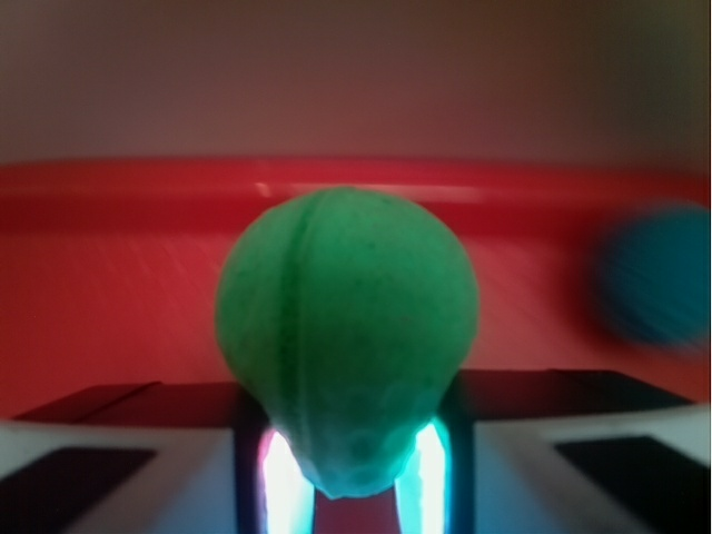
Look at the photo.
Prompt: Is distance camera to pixel (94,376) smaller than 10 inches? (yes/no)
Response: yes

Prompt: how far pixel (100,371) from pixel (664,366)
Response: approx. 8.0 inches

Prompt: Please tell me the depth of pixel (100,371) as seen from the camera.
Response: approx. 4.9 inches

Prompt: How far does pixel (664,366) lie from the point of view of this shot?
Response: approx. 4.9 inches

